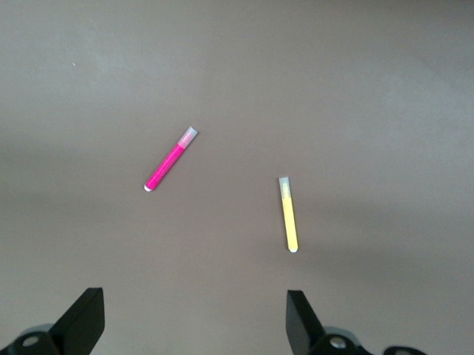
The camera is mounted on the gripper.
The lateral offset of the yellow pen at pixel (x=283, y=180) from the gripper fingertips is 0.123 meters right.
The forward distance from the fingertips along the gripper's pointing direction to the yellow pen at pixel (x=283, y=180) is 0.361 meters.
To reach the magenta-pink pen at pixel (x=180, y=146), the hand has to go left.
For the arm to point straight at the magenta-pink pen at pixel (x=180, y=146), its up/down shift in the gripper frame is 0.080 meters up.
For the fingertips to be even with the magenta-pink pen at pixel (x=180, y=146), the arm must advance 0.364 meters.
